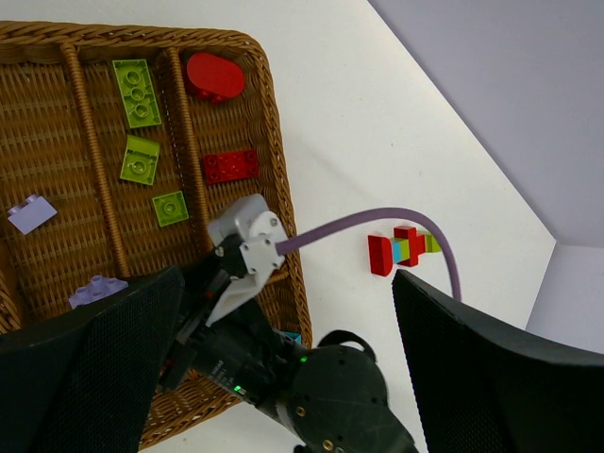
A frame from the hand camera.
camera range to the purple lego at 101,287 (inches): 12
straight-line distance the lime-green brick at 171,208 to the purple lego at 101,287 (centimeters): 12
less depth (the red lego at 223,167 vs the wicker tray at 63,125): wicker tray
